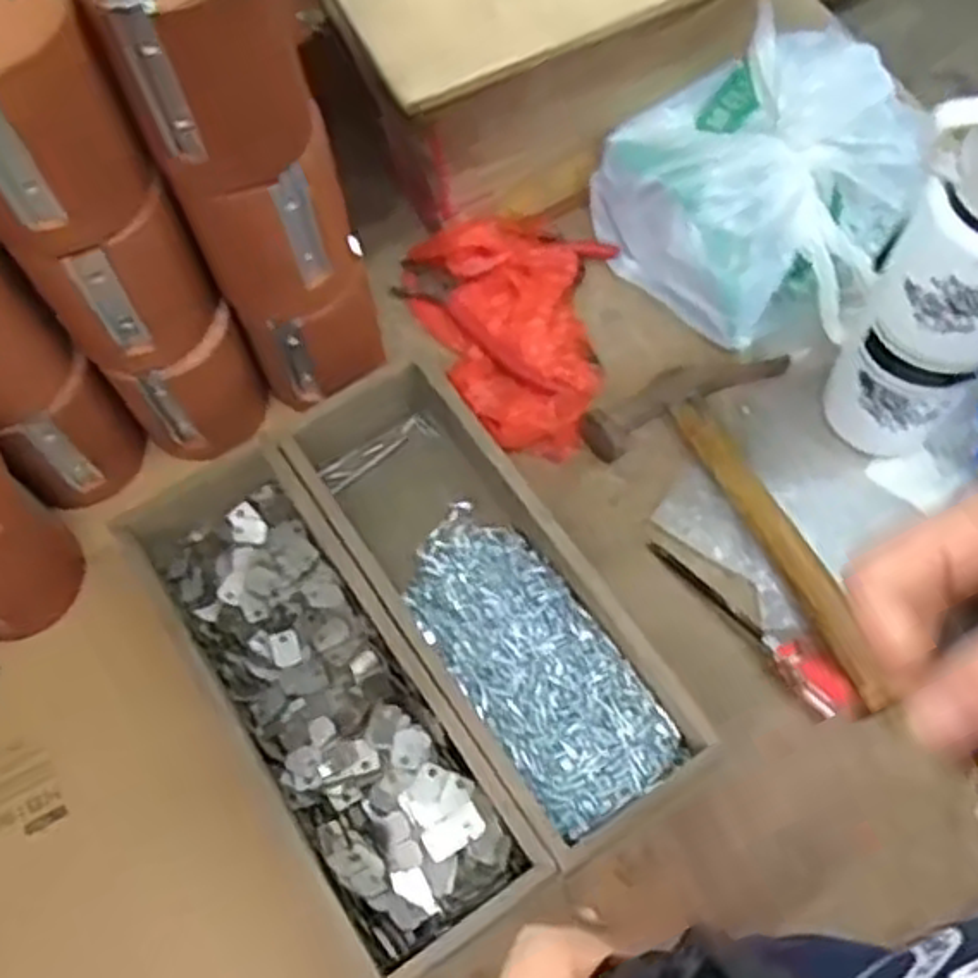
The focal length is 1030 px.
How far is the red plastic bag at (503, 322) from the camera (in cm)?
67.5
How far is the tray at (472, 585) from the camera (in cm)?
57.6
